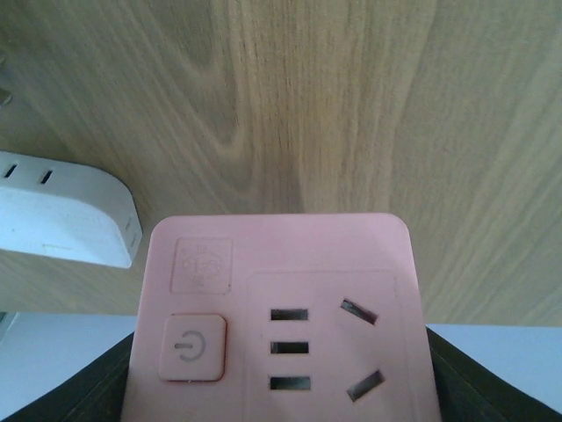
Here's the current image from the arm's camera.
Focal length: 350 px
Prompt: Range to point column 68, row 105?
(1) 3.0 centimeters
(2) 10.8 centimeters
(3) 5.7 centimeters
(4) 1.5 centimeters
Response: 2

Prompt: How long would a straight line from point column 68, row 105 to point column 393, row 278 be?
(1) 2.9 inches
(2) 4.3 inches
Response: 2

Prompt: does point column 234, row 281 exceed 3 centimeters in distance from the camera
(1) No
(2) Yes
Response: 2

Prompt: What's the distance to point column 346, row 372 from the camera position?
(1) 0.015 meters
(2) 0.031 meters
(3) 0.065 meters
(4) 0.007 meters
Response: 3

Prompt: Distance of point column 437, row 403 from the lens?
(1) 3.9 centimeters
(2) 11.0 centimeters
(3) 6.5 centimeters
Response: 3

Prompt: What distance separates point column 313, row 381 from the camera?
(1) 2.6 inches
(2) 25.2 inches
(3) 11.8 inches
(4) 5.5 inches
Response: 1

